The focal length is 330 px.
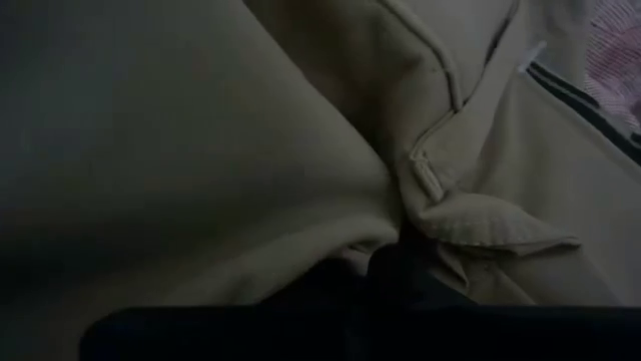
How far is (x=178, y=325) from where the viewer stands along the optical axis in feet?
0.115

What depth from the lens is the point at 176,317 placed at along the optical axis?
3.5 cm

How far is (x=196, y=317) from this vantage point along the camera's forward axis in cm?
3.5

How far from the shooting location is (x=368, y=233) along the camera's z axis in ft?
0.315

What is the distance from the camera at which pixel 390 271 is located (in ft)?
0.237

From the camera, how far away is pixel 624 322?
0.119 ft

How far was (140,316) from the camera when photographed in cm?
3.5
